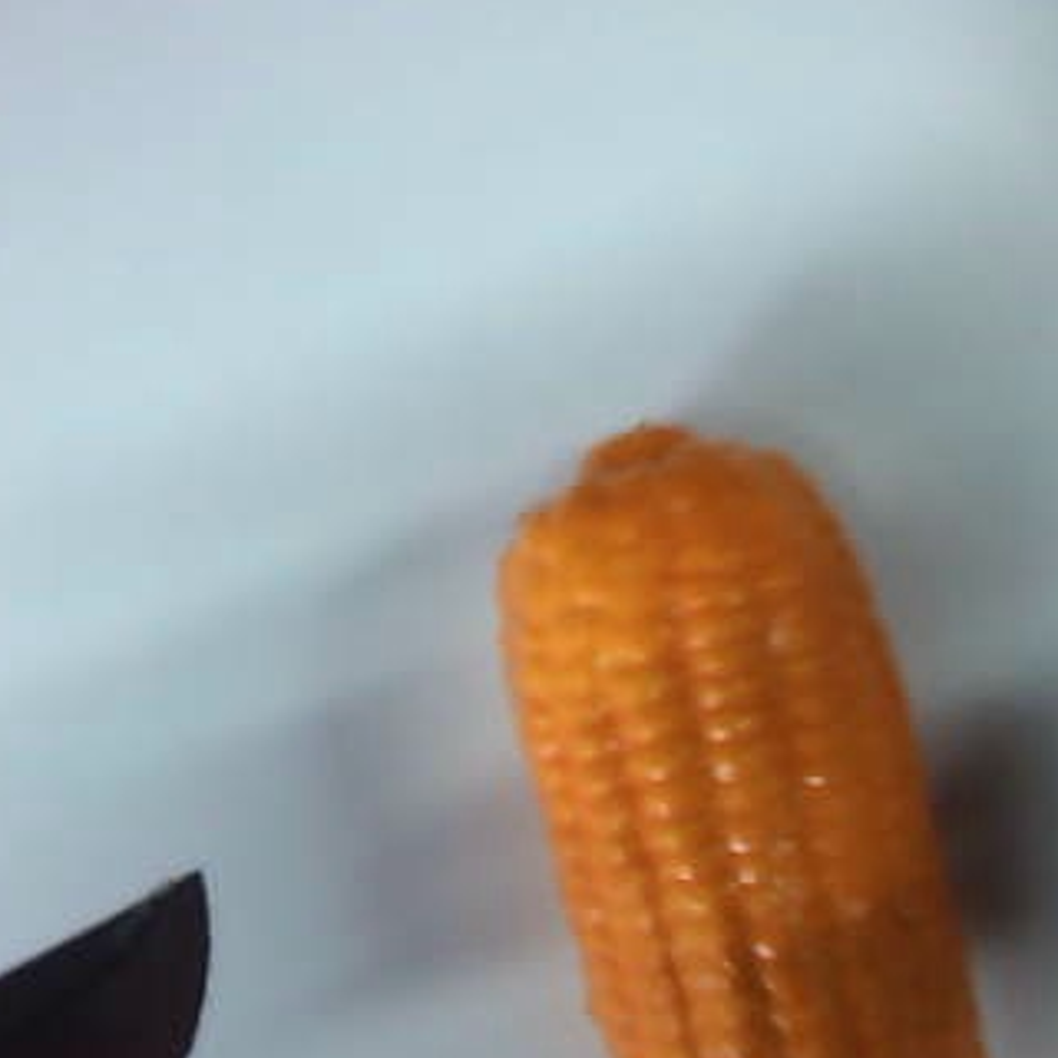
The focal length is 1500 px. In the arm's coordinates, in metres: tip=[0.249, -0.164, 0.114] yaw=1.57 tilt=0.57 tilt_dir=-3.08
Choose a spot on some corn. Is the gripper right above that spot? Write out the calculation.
Corn: at (709, 692)
Where the gripper would land: (743, 929)
Error right in the picture ≈ -0.003 m
Error up in the picture ≈ 0.028 m
Picture right, in the arm's axes = (cos(yaw), sin(yaw)) = (cos(1.57), sin(1.57)) = (0.001, 1.000)
Picture up, in the arm's axes = (-sin(yaw), cos(yaw)) = (-1.000, 0.001)
Move = error right * picture right + error up * picture up = -0.003 * (0.001, 1.000) + 0.028 * (-1.000, 0.001) = (-0.028, -0.003) m
Target = tip + move = (0.249, -0.164) + (-0.028, -0.003) = (0.221, -0.167) m
Length of the move = sqrt((-0.028)^2 + (-0.003)^2) = 0.028 m
Lined up (within 0.02 m)? 0.028 >= 0.02, so no
